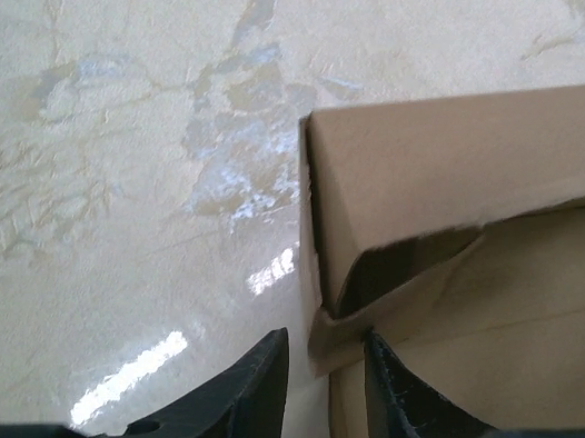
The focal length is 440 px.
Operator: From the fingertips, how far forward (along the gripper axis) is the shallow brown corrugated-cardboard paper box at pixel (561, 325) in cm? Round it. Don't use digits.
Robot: Four centimetres.
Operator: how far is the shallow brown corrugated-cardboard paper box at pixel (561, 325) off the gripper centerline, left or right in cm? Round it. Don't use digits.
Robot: Right: eleven centimetres.
